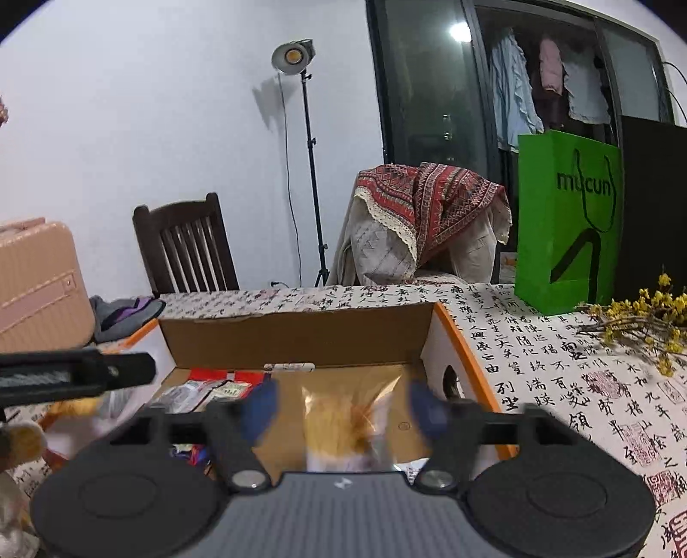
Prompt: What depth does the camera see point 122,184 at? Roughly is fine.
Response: 0.66 metres.

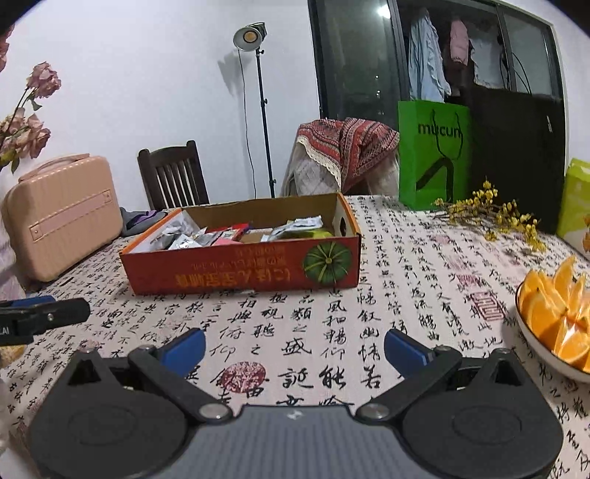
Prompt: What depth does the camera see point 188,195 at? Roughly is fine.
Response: 1.20 metres.

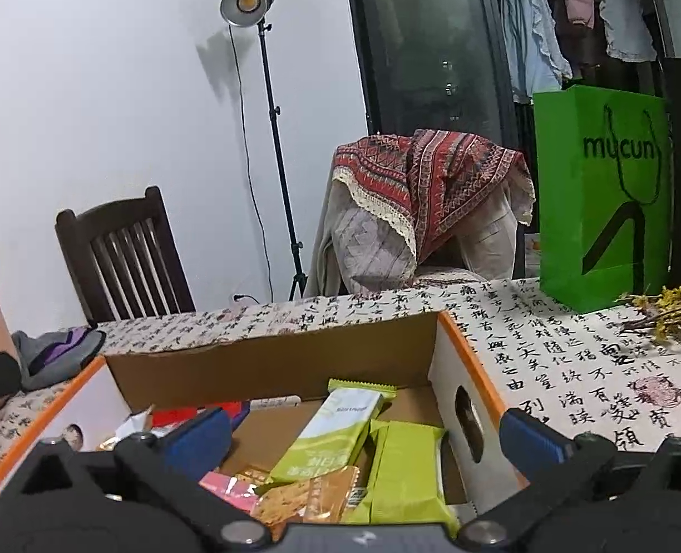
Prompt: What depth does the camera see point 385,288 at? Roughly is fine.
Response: 1.01 metres.

